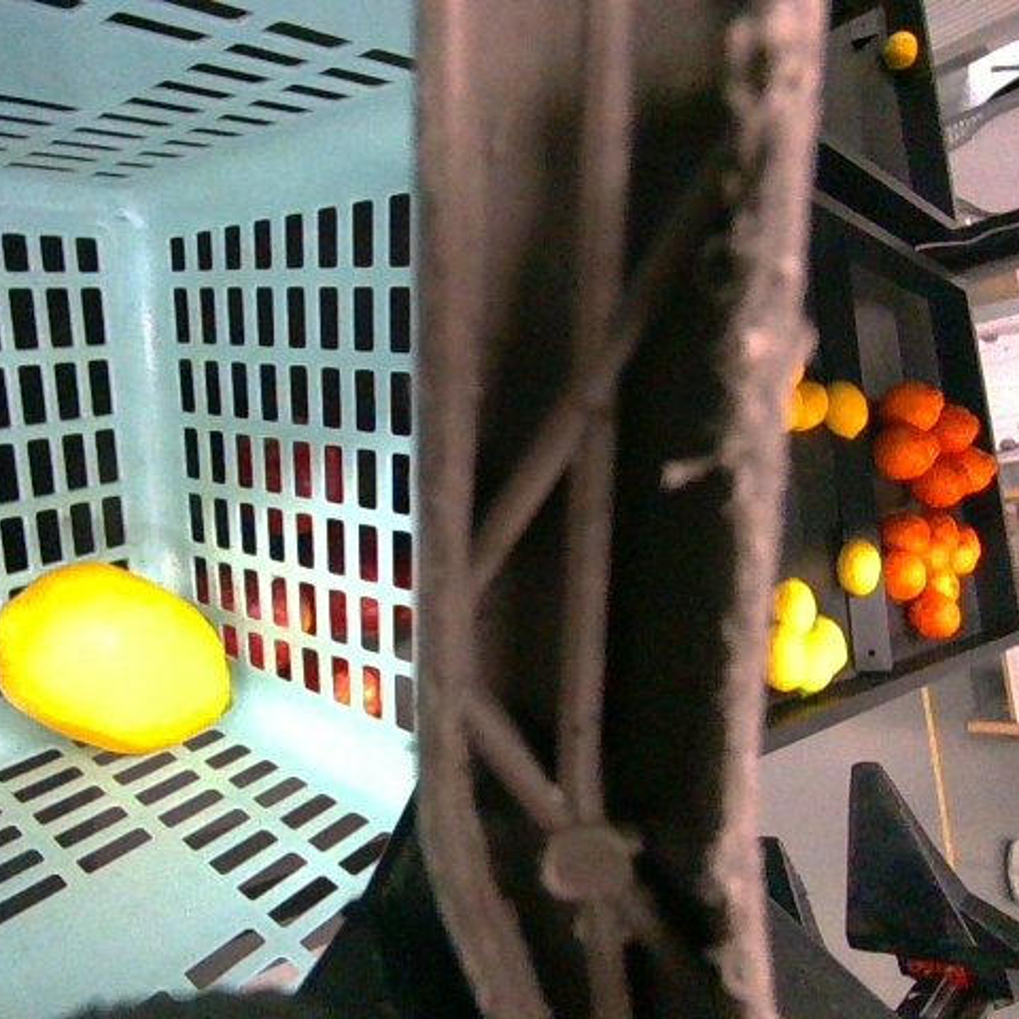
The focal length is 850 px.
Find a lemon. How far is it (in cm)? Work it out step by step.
Pixel: (111, 657)
Edges: (5, 604), (219, 716)
Apparent size = √((219 − 5)² + (716 − 604)²) = 242 px
Actual size ≈ 8.4 cm
Depth = focal length × actual size / apparent size = 850 × 8.4 / 242 = 29.5 cm
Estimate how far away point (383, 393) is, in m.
0.262
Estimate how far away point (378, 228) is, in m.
0.252
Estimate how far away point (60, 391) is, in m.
0.305
